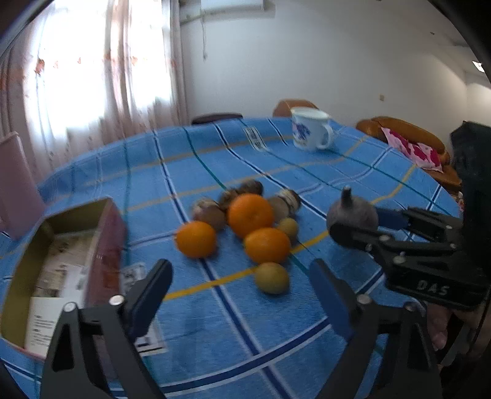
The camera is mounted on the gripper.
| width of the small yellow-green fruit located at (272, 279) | 2.7 cm. |
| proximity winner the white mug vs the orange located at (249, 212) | The orange. |
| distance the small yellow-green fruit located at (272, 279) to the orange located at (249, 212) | 6.8 cm. |
